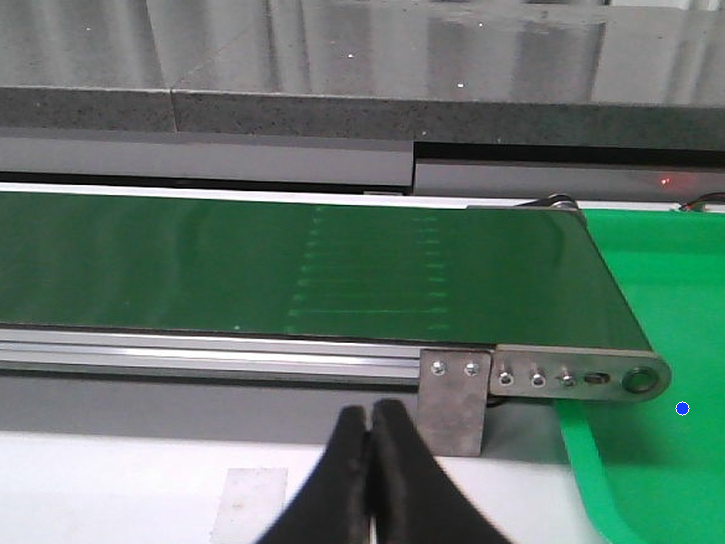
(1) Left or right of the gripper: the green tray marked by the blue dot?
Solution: Right.
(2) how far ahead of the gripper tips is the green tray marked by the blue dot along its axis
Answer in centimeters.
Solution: 20.7 cm.
